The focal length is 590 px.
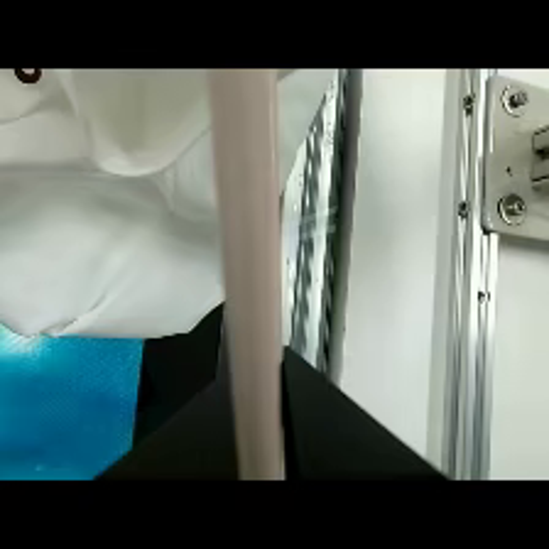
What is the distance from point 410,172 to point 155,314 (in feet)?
0.596

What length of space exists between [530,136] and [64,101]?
289mm

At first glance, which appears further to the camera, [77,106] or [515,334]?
[515,334]

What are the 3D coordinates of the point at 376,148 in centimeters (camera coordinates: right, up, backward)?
(7.2, 8.1, -35.4)

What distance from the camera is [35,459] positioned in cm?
28.5

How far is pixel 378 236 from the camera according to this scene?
0.350m

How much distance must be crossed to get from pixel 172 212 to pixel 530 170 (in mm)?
235

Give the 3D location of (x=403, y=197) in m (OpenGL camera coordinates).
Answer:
(0.089, 0.052, -0.357)

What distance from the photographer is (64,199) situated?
253 millimetres

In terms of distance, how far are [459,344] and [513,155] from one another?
12.3 centimetres

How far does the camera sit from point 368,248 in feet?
1.139

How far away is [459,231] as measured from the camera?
364mm

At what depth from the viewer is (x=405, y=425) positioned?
1.133 feet

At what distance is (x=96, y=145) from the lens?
228 mm

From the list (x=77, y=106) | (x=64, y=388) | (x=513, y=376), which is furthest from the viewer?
(x=513, y=376)

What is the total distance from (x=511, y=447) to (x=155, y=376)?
0.735ft

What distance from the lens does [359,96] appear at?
13.86 inches

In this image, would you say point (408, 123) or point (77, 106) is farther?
point (408, 123)

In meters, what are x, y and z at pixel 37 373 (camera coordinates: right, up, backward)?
(-0.107, -0.044, -0.288)

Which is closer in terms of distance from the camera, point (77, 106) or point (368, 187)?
point (77, 106)

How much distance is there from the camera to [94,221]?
0.867 ft

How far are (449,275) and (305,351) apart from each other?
10.7cm

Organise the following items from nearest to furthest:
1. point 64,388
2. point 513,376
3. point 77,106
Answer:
point 77,106 → point 64,388 → point 513,376
